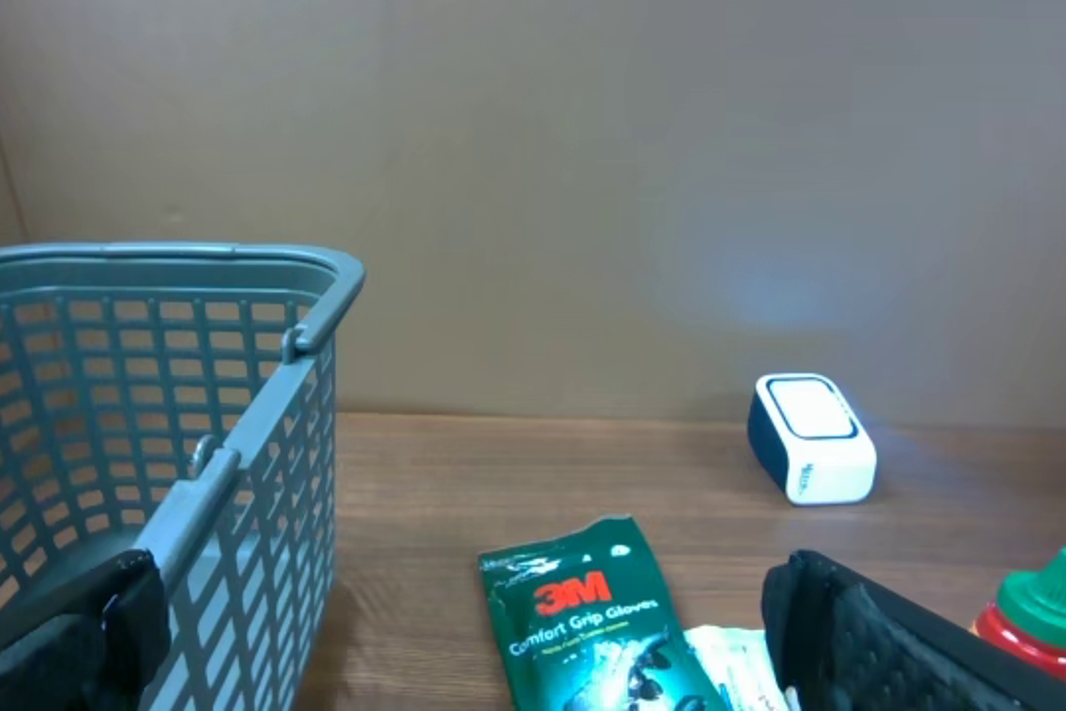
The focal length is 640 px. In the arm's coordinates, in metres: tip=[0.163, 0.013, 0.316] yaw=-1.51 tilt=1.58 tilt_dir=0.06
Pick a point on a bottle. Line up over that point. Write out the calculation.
Bottle: at (1041, 621)
Going straight down, the gripper lands: below the image
Error right in the image ~ 0.285 m
Error up in the image ~ 0.159 m
Image right, in the arm's axes = (cos(yaw), sin(yaw)) = (cos(-1.51), sin(-1.51)) = (0.061, -0.998)
Image up, in the arm's axes = (-sin(yaw), cos(yaw)) = (0.998, 0.061)
Move = error right * image right + error up * image up = 0.285 * (0.061, -0.998) + 0.159 * (0.998, 0.061) = (0.176, -0.275) m
Goal = tip + move = (0.163, 0.013) + (0.176, -0.275) = (0.339, -0.262) m
Length of the move = sqrt(0.176**2 + (-0.275)**2) = 0.326 m
Already lined up (within 0.02 m)? 0.326 >= 0.02, so no
